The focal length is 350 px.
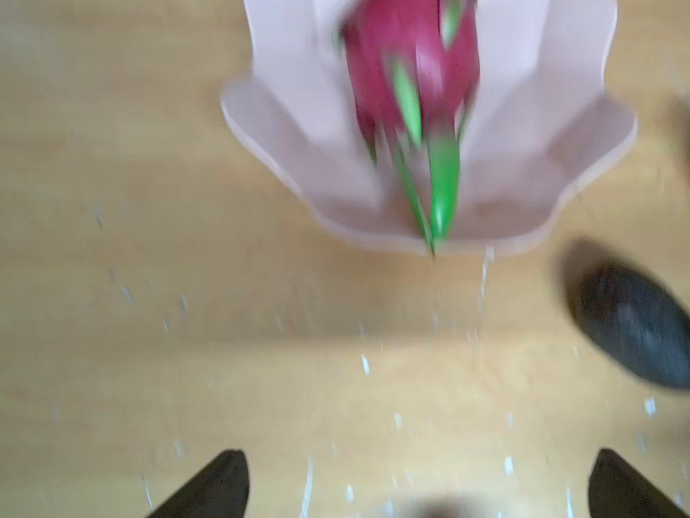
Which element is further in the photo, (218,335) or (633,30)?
(633,30)

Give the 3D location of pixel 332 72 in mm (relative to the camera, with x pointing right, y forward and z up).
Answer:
(-6, 257, 123)

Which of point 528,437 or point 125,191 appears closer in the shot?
point 528,437

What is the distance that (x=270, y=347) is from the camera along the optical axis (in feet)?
0.77

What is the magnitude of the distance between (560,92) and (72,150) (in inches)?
13.40

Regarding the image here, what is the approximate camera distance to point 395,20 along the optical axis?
17.8cm

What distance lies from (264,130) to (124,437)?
0.19m

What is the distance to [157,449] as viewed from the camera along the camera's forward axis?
0.23m

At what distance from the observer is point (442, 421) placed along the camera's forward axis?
211 millimetres

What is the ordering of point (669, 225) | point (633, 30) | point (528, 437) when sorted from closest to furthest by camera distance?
point (528, 437)
point (669, 225)
point (633, 30)

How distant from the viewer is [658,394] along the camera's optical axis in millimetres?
198

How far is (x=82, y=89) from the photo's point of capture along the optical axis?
0.30m

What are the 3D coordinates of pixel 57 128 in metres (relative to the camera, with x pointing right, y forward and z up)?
(-0.201, 0.296, 0.088)

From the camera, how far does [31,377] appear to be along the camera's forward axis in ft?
0.81

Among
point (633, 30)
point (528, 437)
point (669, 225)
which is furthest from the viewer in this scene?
point (633, 30)

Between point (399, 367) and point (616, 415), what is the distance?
5.61 inches

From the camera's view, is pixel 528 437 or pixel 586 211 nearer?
pixel 528 437

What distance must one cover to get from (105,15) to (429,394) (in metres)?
0.37

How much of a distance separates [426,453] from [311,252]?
141 millimetres

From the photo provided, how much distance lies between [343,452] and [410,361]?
6.4cm

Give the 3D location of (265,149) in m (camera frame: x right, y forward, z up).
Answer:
(-0.042, 0.212, 0.058)

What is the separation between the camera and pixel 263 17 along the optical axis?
23.6cm

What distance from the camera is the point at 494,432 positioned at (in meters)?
0.21
